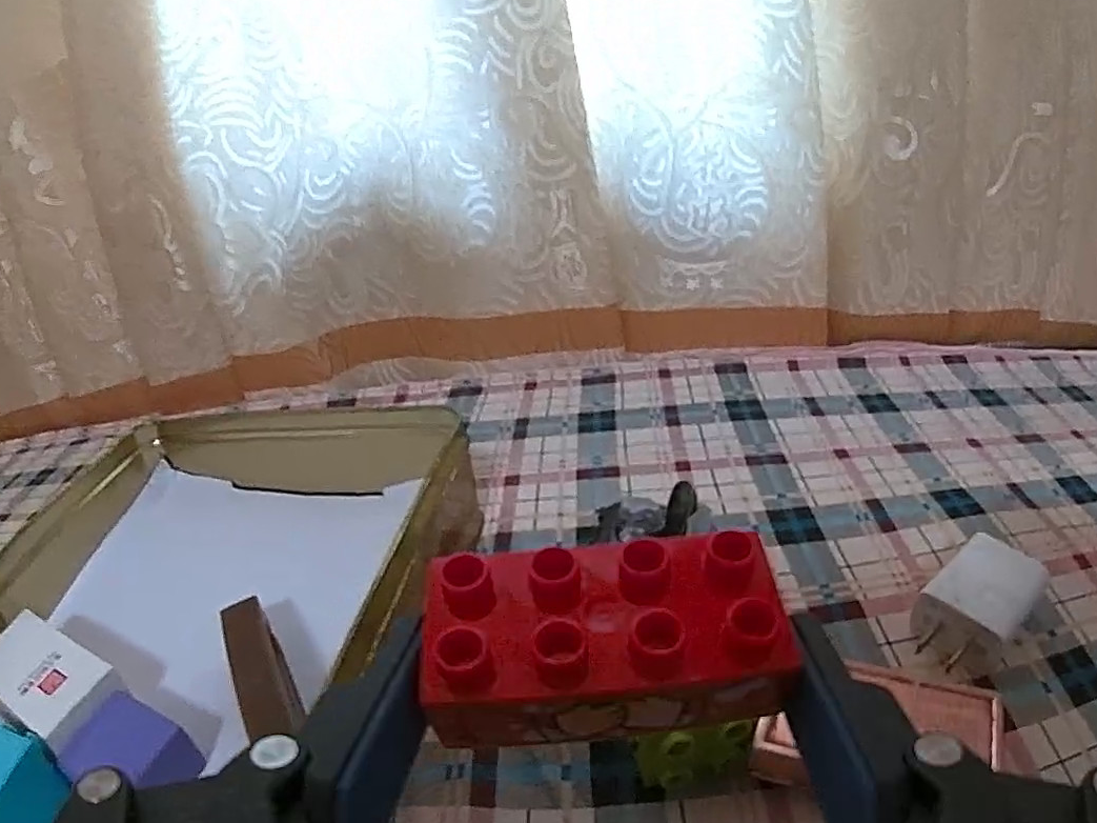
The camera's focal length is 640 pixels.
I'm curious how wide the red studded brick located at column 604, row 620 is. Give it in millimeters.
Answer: 33 millimeters, roughly.
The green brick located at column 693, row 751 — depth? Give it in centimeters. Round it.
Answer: It's roughly 16 centimeters from the lens.
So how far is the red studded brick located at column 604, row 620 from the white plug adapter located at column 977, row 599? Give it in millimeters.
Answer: 156 millimeters or so.
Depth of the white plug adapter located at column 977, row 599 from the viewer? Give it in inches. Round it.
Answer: The camera is 7 inches from the white plug adapter located at column 977, row 599.
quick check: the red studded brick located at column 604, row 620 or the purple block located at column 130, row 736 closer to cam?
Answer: It looks like the red studded brick is nearer.
